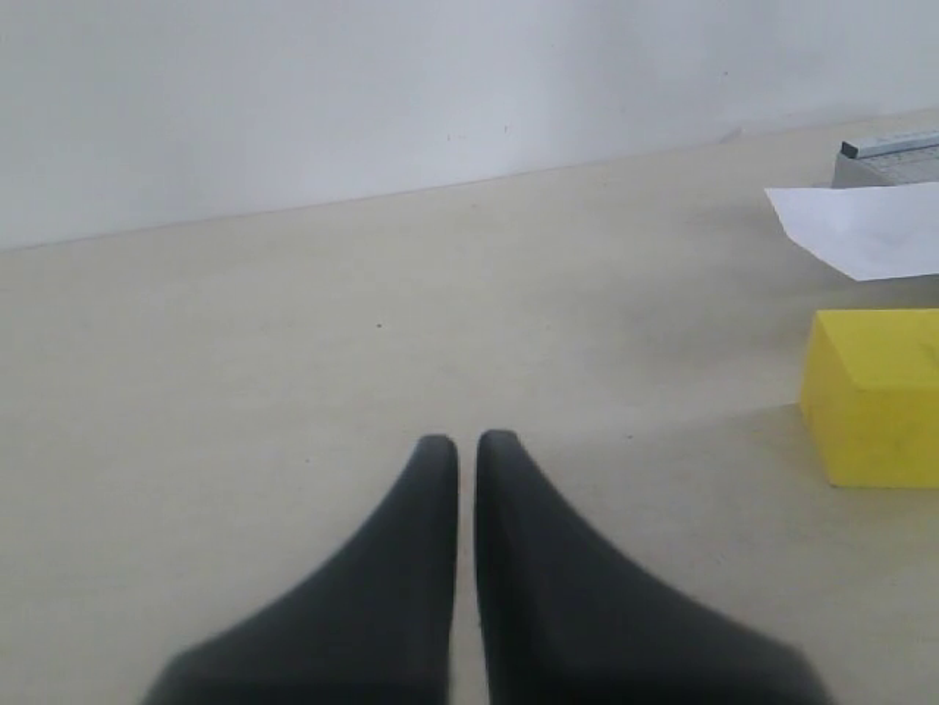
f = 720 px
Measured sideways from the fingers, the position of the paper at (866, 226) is 25.0 cm to the right.
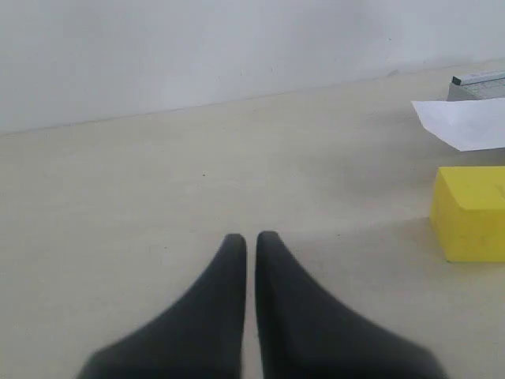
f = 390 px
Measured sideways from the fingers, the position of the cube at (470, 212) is 17.3 cm to the right.
